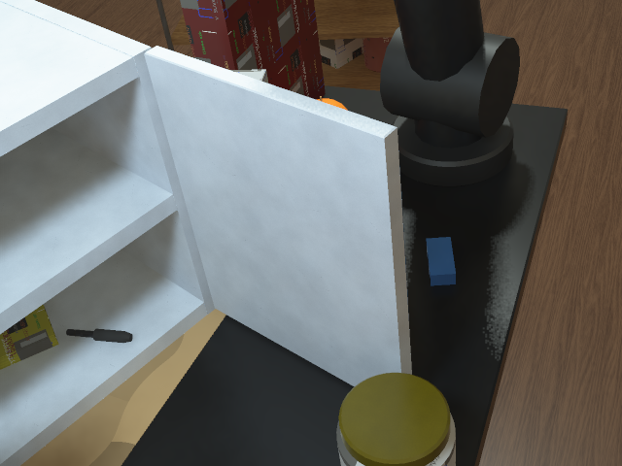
Could you tell me how far apart the plug at column 102, row 335 and the jar at column 396, row 423 really are? Measure in centimeters. Roughly is fine.
32 centimetres

Please report the distance between the lens and the jar at column 396, row 423. Measure in centimeters. Roughly is fine.
59 centimetres

Which is the far one, the spot at pixel column 310, row 48 or the block at column 440, row 261?
the spot at pixel column 310, row 48

Compare the depth of the spot at pixel column 411, row 307 and the spot at pixel column 587, row 331; which is closer to the camera?
the spot at pixel column 411, row 307

Verify: the spot at pixel column 355, row 350 has smaller depth from the camera than the spot at pixel column 409, row 133.
yes

In this photo, does the spot at pixel column 79, row 29 lie less than 100 centimetres from the point the shot was taken from?
yes

What depth does the camera see the plug at column 102, row 335 at? Measure in centimeters. Roughly is fine.
78 centimetres

